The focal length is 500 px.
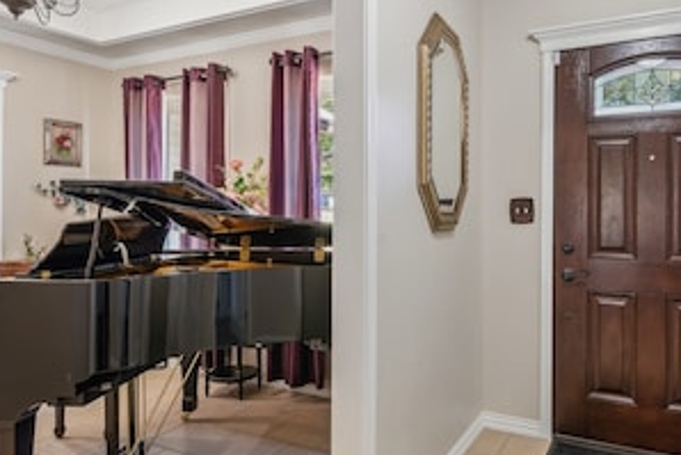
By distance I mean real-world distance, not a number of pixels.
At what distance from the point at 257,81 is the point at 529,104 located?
6.92ft

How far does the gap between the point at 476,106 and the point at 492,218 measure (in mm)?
658

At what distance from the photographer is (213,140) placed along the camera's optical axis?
402cm

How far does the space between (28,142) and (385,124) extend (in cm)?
365

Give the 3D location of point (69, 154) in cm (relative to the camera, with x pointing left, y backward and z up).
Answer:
(229, -454, 67)

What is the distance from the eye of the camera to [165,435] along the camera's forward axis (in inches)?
118

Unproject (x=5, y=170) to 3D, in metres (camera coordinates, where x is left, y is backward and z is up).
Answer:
(2.56, -4.14, 0.48)

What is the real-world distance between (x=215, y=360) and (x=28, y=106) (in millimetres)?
2562

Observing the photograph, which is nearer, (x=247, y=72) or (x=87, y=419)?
(x=87, y=419)

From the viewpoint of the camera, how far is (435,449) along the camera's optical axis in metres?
2.38

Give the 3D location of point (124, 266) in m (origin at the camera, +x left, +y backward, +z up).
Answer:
(0.94, -2.38, -0.15)

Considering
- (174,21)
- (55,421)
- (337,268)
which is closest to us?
(337,268)

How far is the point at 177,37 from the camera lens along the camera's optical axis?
4075 millimetres

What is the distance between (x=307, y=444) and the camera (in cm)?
283

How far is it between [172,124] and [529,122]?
3.02 metres

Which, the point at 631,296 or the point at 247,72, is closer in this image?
the point at 631,296

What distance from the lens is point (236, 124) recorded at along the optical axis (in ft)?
13.2

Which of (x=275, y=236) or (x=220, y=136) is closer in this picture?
(x=275, y=236)

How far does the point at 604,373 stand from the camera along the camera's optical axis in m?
2.65

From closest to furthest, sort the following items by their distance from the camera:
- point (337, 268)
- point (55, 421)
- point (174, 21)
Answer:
point (337, 268)
point (55, 421)
point (174, 21)

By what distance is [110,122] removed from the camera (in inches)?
186

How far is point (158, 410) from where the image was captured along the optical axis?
11.0 ft

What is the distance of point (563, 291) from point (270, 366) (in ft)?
6.82
